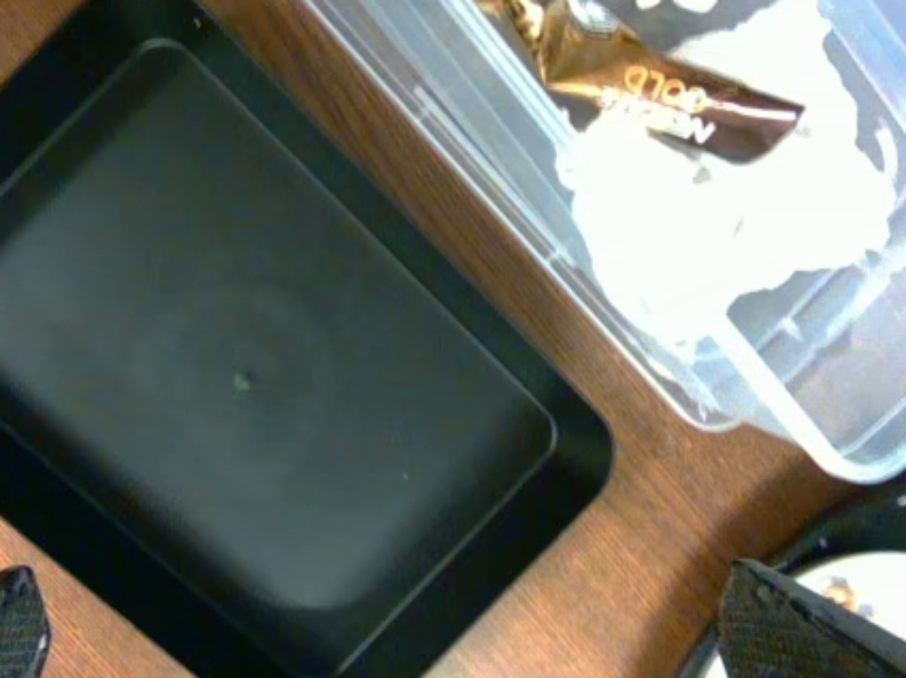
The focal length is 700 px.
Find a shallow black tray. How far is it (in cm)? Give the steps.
Pixel: (137, 310)
Edges: (45, 548), (387, 203)
Size in pixels = sqrt((387 - 45)^2 + (548 - 203)^2) = 486 px
Real size: about 19.3 cm
Distance = focal length * real size / size in pixels = 700 * 19.3 / 486 = 27.8 cm
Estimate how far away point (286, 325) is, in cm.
30.0
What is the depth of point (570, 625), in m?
0.33
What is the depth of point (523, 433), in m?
0.32
